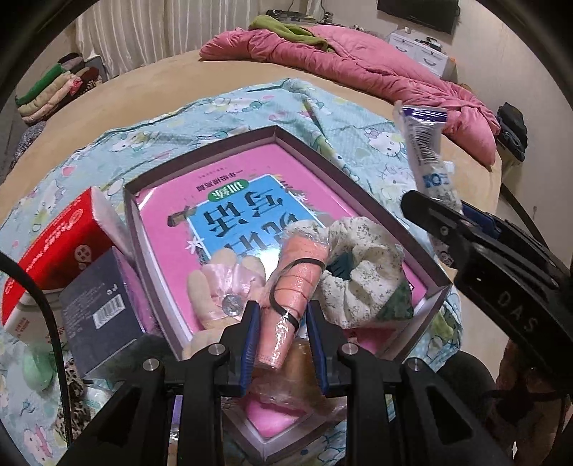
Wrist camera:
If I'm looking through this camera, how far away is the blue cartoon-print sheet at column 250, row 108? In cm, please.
37.4 cm
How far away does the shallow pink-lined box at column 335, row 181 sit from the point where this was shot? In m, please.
0.246 m
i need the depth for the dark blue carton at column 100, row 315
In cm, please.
10.2 cm
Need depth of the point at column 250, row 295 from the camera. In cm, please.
15.1 cm
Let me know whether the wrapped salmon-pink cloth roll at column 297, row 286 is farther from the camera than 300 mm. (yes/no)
No
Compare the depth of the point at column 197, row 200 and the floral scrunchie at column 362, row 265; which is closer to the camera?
The floral scrunchie at column 362, row 265
